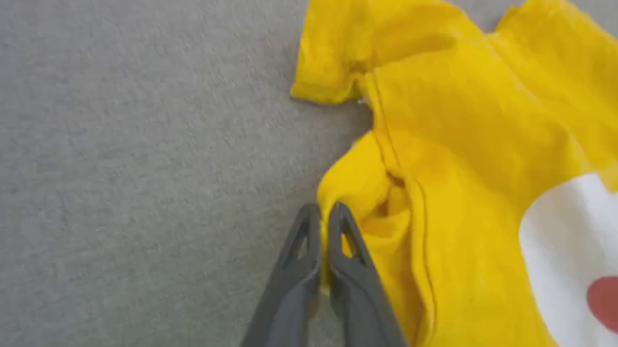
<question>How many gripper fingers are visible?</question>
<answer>There are two gripper fingers visible.</answer>
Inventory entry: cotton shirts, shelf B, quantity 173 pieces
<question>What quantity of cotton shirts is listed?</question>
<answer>The listed quantity is 173 pieces.</answer>
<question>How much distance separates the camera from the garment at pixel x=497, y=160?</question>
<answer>~14.0 cm</answer>
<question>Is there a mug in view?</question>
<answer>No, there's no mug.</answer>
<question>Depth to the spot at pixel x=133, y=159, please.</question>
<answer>~14.2 cm</answer>
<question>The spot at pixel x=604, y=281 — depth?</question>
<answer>~13.4 cm</answer>
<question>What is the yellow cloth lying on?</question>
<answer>The yellow cloth is lying on a grey surface.</answer>
